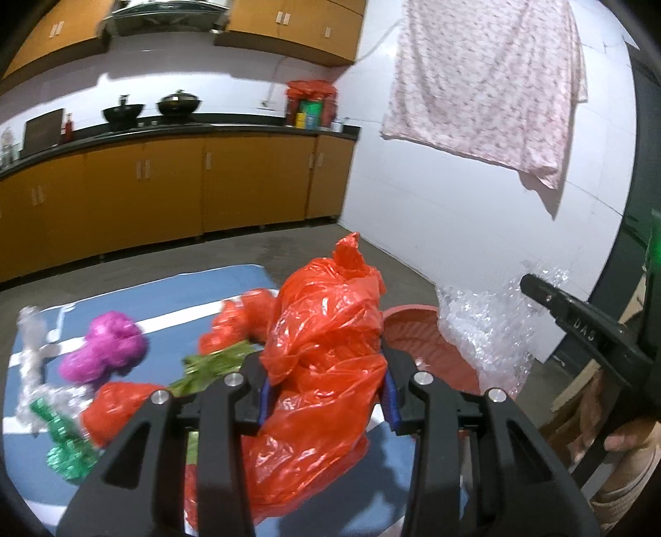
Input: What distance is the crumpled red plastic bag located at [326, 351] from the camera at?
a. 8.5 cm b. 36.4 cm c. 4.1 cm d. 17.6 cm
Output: a.
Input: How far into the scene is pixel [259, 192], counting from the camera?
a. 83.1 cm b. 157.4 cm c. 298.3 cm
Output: b.
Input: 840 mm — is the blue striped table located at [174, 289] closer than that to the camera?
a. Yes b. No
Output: a.
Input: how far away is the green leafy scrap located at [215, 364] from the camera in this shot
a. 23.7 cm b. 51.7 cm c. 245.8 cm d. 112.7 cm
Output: a.
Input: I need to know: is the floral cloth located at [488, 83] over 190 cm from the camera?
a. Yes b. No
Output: b.
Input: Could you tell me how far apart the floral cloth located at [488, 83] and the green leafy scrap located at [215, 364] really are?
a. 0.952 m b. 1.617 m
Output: b.
